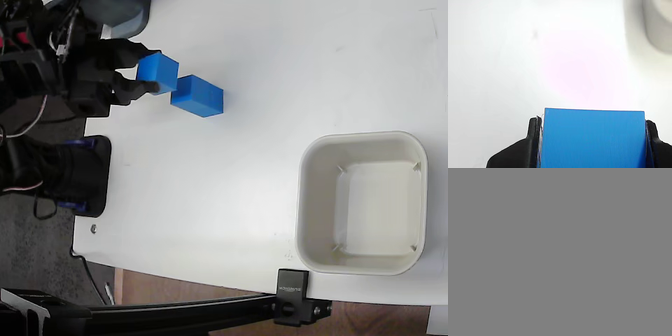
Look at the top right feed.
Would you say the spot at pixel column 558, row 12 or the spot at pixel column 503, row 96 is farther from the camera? The spot at pixel column 558, row 12.
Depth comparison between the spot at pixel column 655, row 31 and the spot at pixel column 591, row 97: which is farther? The spot at pixel column 655, row 31.
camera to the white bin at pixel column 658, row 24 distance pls 38.6 cm.
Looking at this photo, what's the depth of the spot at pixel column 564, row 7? 42.4 cm.
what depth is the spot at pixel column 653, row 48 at 40.4 cm.
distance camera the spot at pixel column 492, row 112 32.5 cm.
